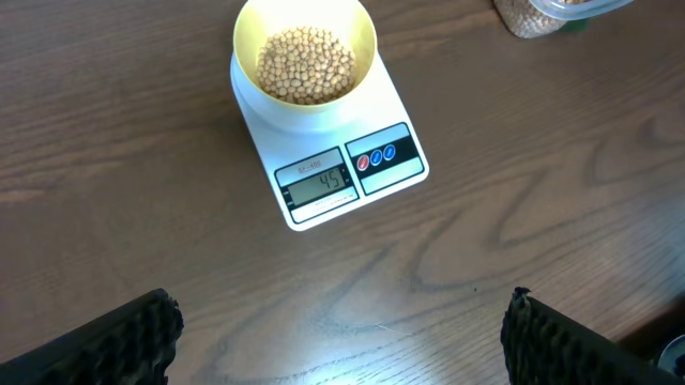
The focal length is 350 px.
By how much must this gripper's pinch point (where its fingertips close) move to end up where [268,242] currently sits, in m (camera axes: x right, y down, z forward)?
(-0.073, 0.013, 0.238)

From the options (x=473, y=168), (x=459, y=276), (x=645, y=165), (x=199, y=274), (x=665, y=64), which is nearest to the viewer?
(x=199, y=274)

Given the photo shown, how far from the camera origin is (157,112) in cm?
34.5

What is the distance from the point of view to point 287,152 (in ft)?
1.074

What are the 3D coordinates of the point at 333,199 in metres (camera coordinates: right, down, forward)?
(-0.011, 0.006, 0.331)

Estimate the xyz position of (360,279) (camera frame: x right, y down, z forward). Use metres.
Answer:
(0.014, 0.084, 0.337)

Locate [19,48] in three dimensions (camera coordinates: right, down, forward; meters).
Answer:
(-0.323, -0.143, 0.342)

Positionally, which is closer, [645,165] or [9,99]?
[9,99]

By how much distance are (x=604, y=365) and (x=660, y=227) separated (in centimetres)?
43.9

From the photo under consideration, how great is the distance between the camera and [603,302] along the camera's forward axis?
14.16 inches

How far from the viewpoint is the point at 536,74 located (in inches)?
15.81

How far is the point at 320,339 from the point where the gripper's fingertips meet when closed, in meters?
0.250

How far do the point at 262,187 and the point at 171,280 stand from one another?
11.9 centimetres

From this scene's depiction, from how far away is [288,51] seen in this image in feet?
1.048

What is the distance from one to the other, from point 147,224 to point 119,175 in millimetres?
55

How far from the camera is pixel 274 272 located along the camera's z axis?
0.329m

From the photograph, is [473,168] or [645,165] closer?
[473,168]

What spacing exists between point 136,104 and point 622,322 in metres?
0.545

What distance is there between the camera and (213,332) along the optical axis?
31.4cm

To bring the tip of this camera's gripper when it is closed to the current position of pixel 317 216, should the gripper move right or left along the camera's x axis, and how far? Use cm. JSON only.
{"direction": "left", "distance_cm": 2.5}

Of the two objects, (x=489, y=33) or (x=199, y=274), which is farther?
(x=489, y=33)

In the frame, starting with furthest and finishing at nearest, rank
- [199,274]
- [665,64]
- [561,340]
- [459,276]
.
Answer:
1. [665,64]
2. [459,276]
3. [199,274]
4. [561,340]

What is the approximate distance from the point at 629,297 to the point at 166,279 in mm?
468

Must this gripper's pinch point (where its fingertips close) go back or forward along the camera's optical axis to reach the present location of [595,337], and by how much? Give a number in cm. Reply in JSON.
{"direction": "back", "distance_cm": 2.4}

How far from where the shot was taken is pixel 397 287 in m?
0.339

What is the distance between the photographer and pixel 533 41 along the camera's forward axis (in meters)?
0.410

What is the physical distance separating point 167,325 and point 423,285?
0.283 meters
